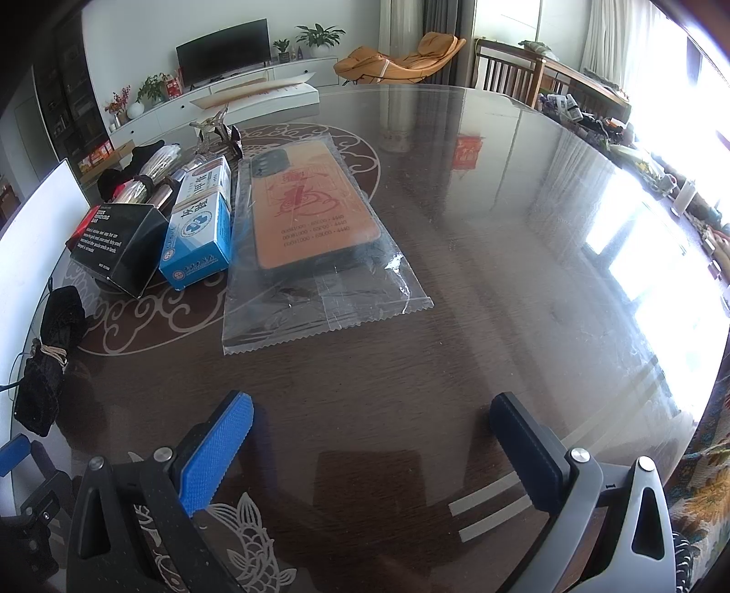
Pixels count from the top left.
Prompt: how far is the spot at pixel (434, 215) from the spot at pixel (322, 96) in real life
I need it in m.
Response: 0.40 meters

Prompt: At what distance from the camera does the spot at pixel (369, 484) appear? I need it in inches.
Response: 4 inches

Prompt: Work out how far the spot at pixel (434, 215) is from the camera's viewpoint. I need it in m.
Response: 0.18 meters

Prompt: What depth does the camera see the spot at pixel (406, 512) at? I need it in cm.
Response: 9 centimeters

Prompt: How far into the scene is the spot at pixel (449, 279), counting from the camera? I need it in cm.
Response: 15 centimeters

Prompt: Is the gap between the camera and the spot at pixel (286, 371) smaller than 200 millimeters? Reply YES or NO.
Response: YES

